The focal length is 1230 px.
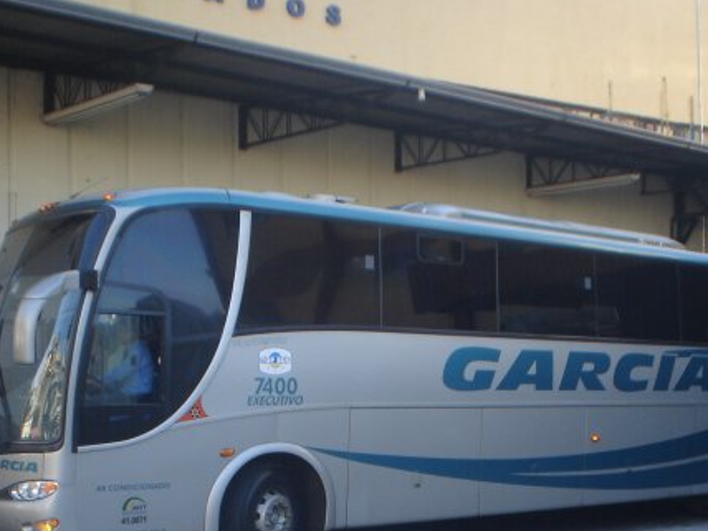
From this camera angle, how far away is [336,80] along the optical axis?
16849mm

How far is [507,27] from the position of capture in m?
22.9

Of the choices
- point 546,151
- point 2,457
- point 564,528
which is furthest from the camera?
point 546,151

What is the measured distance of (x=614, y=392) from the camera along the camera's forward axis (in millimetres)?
15145

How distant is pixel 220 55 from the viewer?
615 inches

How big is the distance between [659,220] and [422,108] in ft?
29.1

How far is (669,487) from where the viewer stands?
52.2ft

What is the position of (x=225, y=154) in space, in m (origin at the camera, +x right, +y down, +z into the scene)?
(-1.88, -1.62, 18.25)

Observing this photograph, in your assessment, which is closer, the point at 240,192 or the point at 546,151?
the point at 240,192

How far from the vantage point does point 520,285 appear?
14.0 metres

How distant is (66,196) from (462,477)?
6853 millimetres

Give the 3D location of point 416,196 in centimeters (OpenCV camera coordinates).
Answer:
(105, -117, 2076)

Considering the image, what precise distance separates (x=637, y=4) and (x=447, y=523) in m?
14.0

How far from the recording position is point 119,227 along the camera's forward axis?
10712 mm

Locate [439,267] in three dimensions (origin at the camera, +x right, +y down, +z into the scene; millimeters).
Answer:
(913, 18, 13165)

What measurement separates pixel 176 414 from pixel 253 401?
85 cm

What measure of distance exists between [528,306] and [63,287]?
18.6ft

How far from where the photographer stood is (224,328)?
11.2 meters

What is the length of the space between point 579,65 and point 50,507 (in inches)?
662

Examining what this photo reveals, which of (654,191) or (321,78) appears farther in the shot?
(654,191)

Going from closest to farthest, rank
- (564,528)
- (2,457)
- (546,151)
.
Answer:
(2,457)
(564,528)
(546,151)

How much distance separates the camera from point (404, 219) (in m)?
13.0
